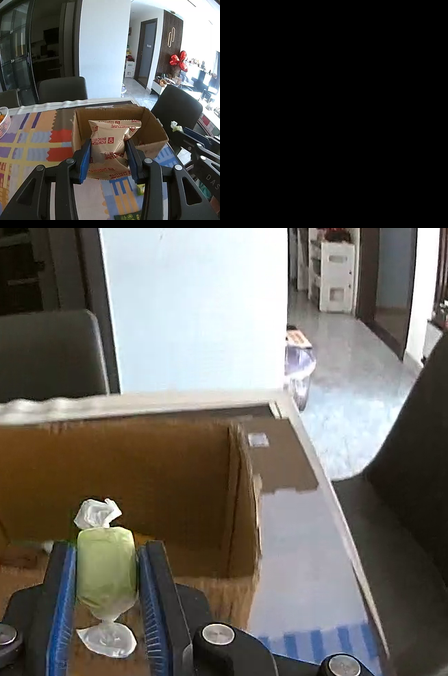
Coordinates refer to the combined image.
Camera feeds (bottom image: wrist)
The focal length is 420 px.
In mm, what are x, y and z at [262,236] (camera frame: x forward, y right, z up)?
(1234, 157, 678)

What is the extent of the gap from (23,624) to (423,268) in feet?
8.899

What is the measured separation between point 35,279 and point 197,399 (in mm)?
2967

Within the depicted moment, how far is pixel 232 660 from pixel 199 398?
0.618 metres

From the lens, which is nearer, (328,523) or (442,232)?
(328,523)

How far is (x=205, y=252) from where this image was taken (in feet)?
4.084

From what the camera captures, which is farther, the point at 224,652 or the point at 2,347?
the point at 2,347

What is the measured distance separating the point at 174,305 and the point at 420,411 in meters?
0.902

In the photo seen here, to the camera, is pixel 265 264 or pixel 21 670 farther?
pixel 265 264

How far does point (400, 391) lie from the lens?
2.351 m

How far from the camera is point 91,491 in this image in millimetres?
354

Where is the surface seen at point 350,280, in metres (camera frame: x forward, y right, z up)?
(3.292, 1.149, 1.406)

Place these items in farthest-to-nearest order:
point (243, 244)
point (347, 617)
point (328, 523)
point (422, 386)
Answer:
1. point (243, 244)
2. point (422, 386)
3. point (328, 523)
4. point (347, 617)

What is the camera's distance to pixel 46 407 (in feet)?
2.110

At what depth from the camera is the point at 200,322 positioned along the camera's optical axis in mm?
1381

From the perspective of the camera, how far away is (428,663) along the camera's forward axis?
53.8 cm

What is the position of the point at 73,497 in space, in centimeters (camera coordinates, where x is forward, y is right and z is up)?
(35.7, -13.2, -4.1)

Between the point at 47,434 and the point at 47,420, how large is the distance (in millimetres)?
323

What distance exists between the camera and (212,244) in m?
1.233

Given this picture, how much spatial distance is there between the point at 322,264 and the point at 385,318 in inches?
26.76

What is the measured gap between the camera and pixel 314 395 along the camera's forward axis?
2.256m

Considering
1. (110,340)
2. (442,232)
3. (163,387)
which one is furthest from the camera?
(442,232)

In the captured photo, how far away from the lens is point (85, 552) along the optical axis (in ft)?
0.374
